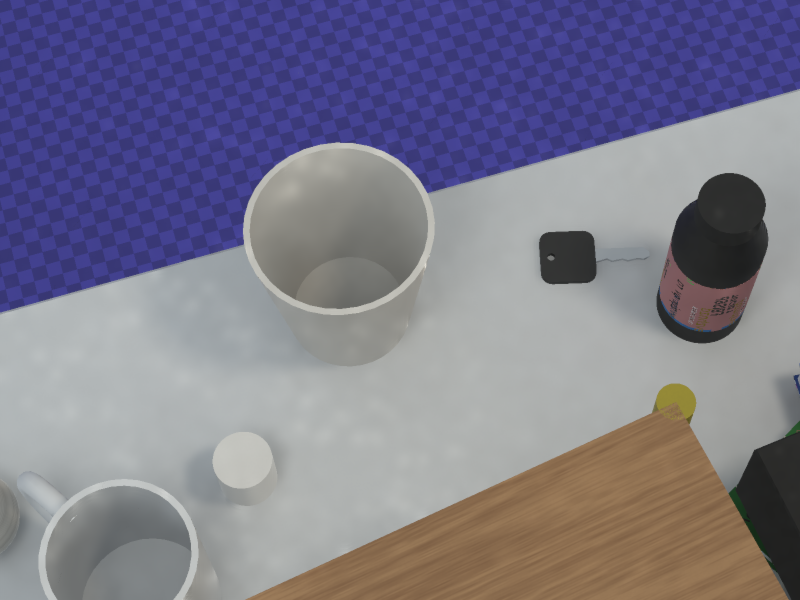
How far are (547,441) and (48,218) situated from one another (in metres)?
0.866

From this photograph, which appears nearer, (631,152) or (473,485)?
(473,485)

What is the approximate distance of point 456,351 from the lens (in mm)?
881

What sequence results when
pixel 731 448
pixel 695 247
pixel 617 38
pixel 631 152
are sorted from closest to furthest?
pixel 695 247 → pixel 731 448 → pixel 631 152 → pixel 617 38

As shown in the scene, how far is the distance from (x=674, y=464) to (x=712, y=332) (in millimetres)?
251

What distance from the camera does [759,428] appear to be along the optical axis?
861 millimetres

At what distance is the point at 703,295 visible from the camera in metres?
0.828

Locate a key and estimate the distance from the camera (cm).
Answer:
[578,256], 89.7 cm

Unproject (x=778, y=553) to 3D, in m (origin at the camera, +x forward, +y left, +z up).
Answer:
(0.791, -0.168, -0.113)

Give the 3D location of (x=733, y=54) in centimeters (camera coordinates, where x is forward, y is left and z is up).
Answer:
(167.1, -31.3, 23.0)

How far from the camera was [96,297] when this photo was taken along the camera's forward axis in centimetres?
89.8

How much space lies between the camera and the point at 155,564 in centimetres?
83.7

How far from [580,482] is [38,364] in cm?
35.7

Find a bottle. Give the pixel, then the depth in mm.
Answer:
[713,259], 802 mm

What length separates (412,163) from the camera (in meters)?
1.633

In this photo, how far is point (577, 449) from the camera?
2.064ft

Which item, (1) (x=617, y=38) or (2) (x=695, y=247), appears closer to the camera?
(2) (x=695, y=247)

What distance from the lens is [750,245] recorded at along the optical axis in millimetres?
799

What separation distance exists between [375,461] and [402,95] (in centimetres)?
84.8
